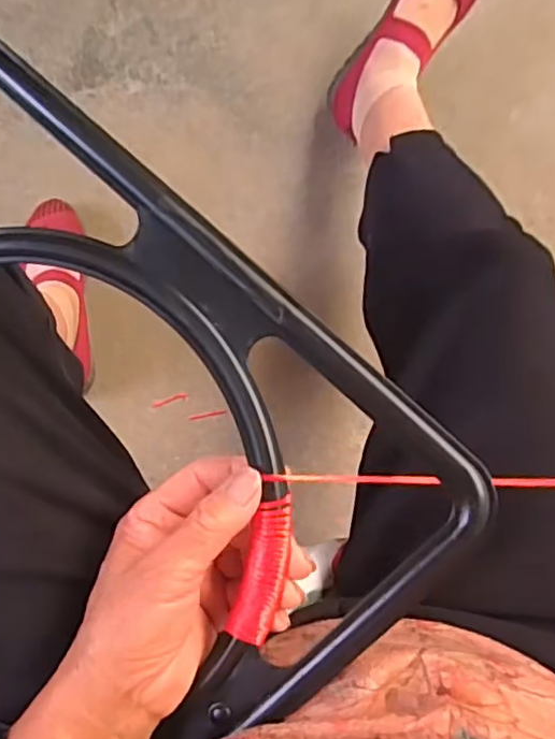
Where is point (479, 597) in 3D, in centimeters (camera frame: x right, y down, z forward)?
(12.6, 15.0, 41.7)

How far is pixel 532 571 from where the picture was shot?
1.372ft

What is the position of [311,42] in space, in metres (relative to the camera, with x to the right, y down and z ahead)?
(0.029, -0.406, 0.965)

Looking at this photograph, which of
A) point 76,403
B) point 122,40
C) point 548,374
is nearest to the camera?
point 76,403

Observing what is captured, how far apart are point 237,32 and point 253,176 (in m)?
0.194

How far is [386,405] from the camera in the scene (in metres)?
0.284

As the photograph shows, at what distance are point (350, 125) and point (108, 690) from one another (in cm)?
77.4

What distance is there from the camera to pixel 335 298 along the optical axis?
902 mm

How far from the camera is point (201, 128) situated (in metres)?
0.928

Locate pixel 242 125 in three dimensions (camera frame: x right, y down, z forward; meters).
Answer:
(-0.058, -0.303, 0.932)

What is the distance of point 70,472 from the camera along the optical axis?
0.347 m

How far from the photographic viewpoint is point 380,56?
32.94 inches

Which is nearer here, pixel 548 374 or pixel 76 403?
pixel 76 403

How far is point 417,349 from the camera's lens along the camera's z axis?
20.34 inches

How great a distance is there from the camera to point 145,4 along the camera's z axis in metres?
0.961

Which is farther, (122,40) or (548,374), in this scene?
(122,40)

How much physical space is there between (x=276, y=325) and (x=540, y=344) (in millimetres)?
279

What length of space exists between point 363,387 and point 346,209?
0.663 metres

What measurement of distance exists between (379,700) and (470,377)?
27.8 cm

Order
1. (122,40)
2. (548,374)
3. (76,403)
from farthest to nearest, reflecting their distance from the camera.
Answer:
(122,40) → (548,374) → (76,403)

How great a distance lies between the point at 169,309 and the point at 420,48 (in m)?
0.666

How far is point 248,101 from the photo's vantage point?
0.940 meters
